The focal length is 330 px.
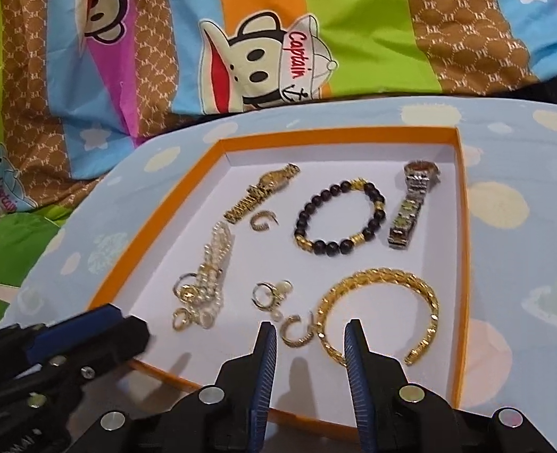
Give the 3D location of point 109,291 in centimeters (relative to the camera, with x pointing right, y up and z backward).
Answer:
(-11.3, -4.1, -19.6)

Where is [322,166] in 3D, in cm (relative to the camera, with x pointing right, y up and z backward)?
(3.5, 4.9, -26.5)

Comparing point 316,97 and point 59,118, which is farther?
point 59,118

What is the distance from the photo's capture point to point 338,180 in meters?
0.245

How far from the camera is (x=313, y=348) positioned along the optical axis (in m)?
0.151

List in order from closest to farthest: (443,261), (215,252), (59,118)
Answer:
(443,261) → (215,252) → (59,118)

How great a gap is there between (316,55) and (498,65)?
25.8 cm

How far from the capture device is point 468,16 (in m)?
0.337

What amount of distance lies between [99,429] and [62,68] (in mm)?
631

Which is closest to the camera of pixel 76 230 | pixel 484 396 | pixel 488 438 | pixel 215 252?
pixel 488 438

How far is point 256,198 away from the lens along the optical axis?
252 mm

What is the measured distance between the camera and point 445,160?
0.712 feet

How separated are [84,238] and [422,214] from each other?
12.85 inches

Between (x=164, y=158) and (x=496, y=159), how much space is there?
1.176 ft

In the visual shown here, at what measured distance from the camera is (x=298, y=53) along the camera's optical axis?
445 mm

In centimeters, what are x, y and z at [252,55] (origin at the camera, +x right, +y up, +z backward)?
(-4.3, 25.1, -43.9)

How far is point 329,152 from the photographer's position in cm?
26.1

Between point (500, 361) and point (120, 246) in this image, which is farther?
point (120, 246)

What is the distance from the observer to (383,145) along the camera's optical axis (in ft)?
0.776

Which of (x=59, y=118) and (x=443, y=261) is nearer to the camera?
(x=443, y=261)

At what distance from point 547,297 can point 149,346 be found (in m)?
0.228

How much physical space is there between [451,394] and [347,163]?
0.191 metres

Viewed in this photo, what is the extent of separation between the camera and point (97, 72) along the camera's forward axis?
0.540 metres
